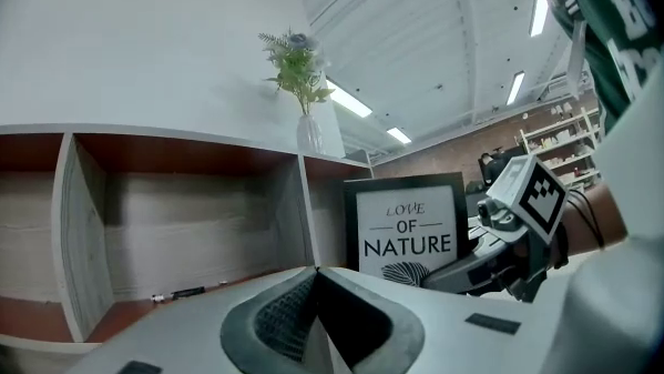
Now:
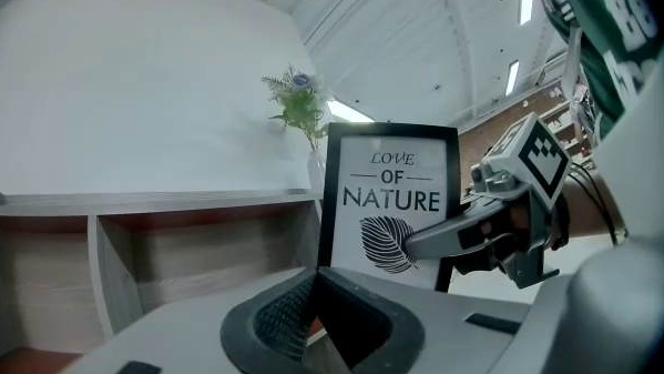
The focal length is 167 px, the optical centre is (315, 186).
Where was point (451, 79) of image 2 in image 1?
[454, 80]
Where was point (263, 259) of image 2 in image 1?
[240, 218]
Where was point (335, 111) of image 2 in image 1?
[335, 97]
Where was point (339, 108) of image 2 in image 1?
[340, 94]
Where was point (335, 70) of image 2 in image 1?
[338, 55]
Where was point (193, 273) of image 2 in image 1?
[165, 222]
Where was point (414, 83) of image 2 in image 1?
[416, 79]
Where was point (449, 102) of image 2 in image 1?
[449, 104]
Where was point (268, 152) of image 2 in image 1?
[260, 115]
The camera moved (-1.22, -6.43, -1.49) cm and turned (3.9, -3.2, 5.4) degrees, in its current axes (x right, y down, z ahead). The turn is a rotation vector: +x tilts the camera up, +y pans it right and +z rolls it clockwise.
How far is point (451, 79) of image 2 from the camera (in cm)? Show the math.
In image 1: (454, 80)
Lens distortion: too large to triangulate
Estimated depth ≈ 247.6 cm
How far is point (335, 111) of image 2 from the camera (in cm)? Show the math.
In image 1: (335, 97)
Lens distortion: too large to triangulate
Estimated depth ≈ 224.6 cm
